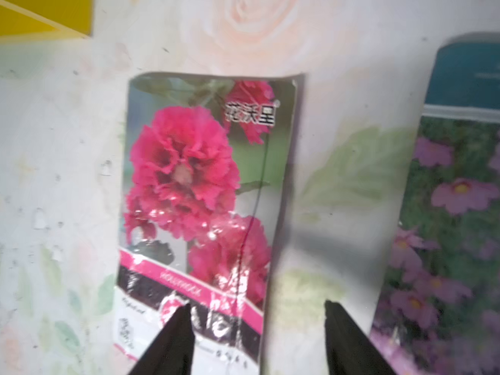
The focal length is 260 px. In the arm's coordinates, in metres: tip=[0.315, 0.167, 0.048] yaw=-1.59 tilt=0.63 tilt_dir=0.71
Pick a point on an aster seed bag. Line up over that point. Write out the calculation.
Aster seed bag: at (209, 128)
Where the gripper would land: (285, 278)
Offset right in the picture ≈ -0.042 m
Offset up in the picture ≈ 0.071 m
Picture right, in the arm's axes = (cos(yaw), sin(yaw)) = (cos(-1.59), sin(-1.59)) = (-0.019, -1.000)
Picture up, in the arm's axes = (-sin(yaw), cos(yaw)) = (1.000, -0.019)
Move = offset right · picture right + offset up · picture up = -0.042 · (-0.019, -1.000) + 0.071 · (1.000, -0.019) = (0.072, 0.041) m
Goal = tip + move = (0.315, 0.167) + (0.072, 0.041) = (0.387, 0.208) m
Distance to move = √(0.072² + 0.041²) = 0.083 m
Already lined up (within 0.02 m)? 0.083 ≥ 0.02, so no
